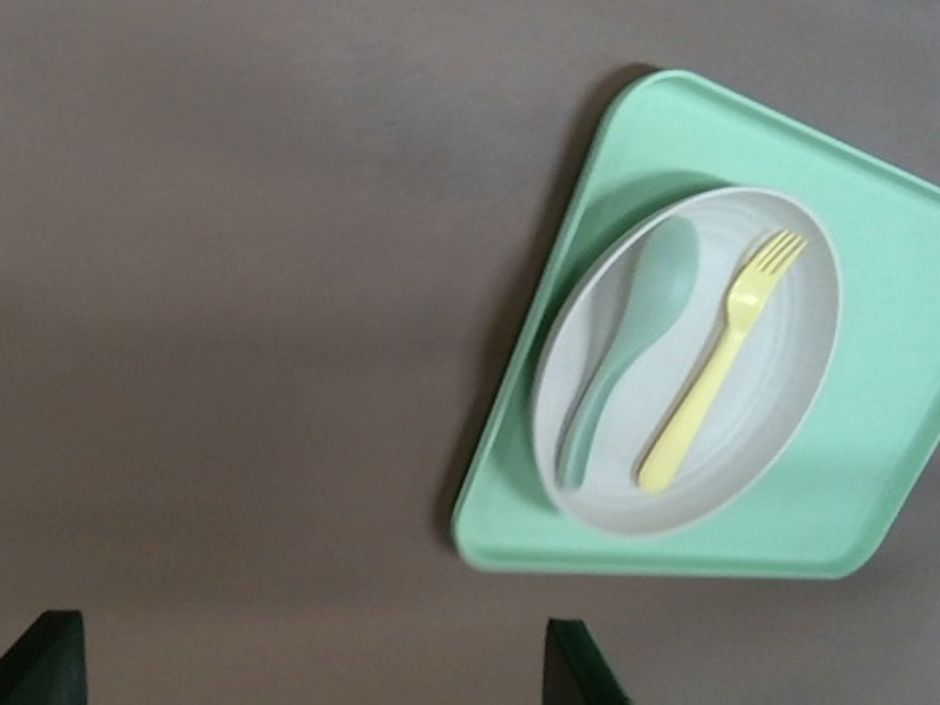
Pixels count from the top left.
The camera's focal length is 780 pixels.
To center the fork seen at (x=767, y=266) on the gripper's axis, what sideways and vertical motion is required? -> right by 224 mm, then up by 93 mm
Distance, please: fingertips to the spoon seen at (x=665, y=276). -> ~271 mm
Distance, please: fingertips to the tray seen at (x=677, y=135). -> ~315 mm
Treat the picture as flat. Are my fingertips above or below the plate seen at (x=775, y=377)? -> below
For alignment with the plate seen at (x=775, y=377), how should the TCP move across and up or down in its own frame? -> right by 251 mm, then up by 31 mm
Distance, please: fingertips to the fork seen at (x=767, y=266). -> ~355 mm
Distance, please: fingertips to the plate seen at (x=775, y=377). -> ~388 mm
